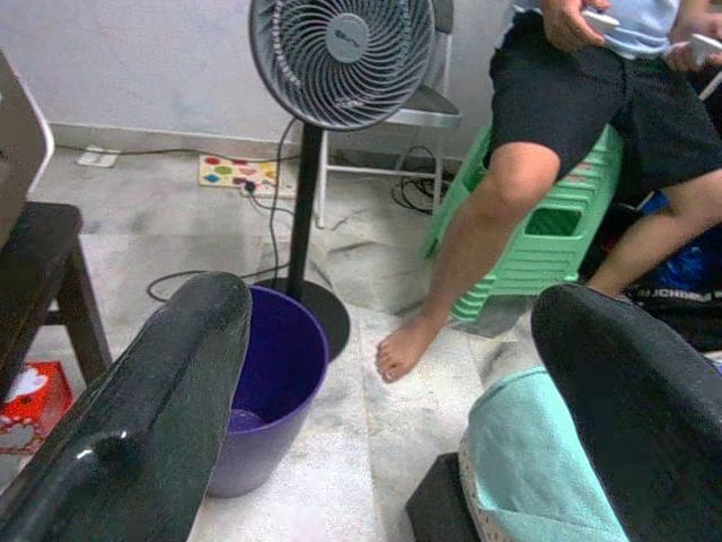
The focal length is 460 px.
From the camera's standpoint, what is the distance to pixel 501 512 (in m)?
0.49

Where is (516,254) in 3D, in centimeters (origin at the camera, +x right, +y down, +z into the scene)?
(35.8, -3.9, 108.0)

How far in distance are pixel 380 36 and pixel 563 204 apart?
24.59 inches

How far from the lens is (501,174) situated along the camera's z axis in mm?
801

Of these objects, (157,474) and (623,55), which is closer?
(157,474)

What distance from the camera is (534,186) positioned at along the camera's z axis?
2.593 feet

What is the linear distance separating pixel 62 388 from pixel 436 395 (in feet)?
2.35

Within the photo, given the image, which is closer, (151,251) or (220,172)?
(151,251)

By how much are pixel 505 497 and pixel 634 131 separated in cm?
80.2

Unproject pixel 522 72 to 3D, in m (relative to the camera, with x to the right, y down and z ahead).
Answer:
(0.299, -0.373, 0.859)

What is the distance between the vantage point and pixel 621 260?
44.87 inches

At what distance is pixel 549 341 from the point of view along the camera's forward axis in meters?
0.10

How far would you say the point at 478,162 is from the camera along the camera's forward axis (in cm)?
112.7

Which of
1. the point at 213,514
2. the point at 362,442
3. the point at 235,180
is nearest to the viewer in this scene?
the point at 213,514

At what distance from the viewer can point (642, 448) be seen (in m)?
0.07

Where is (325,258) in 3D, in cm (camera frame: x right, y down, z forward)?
(-10.7, -3.7, 127.4)

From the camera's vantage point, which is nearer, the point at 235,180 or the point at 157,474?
the point at 157,474

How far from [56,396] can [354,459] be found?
0.53 metres

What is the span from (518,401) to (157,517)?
52.6cm

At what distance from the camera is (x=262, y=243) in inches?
49.57

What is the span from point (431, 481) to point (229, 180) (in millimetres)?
1077

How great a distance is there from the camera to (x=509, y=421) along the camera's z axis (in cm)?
52.9

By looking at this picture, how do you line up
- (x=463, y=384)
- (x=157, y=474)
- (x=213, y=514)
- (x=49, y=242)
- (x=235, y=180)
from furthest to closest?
(x=235, y=180)
(x=463, y=384)
(x=213, y=514)
(x=49, y=242)
(x=157, y=474)
